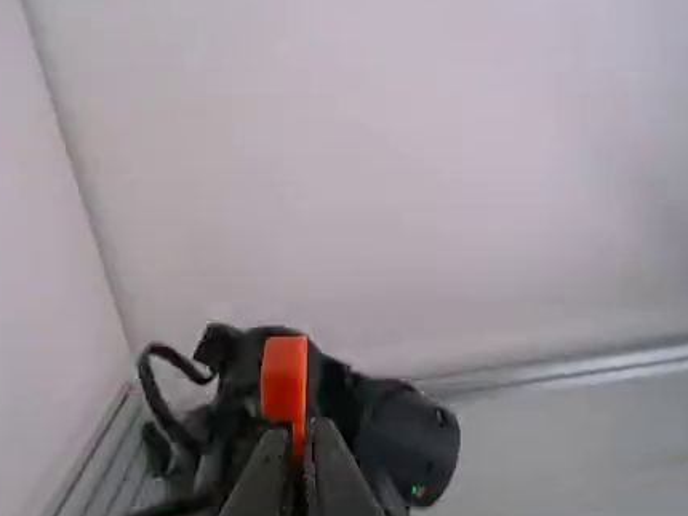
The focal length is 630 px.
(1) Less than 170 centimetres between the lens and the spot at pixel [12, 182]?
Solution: yes
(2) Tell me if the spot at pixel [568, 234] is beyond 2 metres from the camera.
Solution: no
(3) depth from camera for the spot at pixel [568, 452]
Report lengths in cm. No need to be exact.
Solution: 94 centimetres.
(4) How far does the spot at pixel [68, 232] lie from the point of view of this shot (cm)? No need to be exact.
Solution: Maybe 88 centimetres.
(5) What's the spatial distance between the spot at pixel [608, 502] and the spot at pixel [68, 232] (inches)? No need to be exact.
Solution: My estimate is 33 inches.
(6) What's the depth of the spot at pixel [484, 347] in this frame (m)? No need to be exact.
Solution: It's 1.03 metres away.
